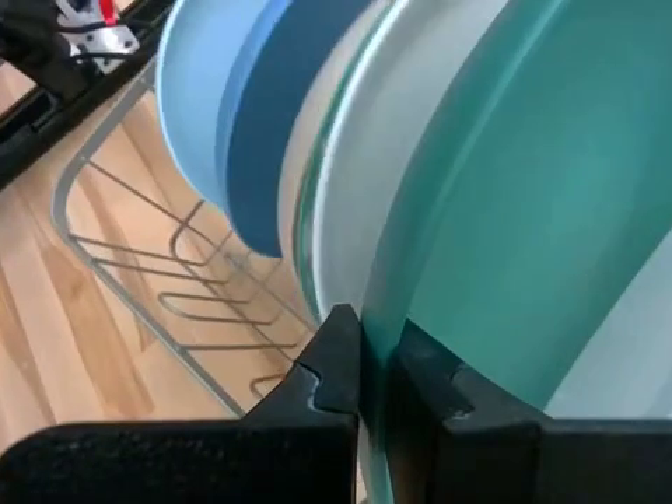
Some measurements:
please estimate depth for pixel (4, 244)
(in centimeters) 49.3 cm
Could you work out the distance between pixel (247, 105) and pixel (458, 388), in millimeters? 160 mm
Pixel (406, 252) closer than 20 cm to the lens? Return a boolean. true
